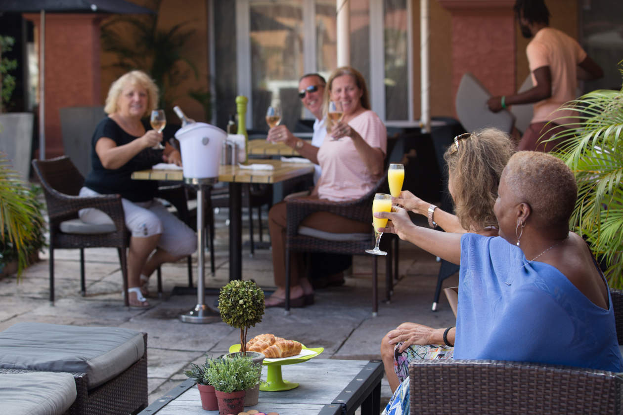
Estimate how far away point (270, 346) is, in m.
4.47
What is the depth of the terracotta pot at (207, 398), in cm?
400.7
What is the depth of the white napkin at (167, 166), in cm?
878.3
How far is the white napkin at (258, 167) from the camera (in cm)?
870.1
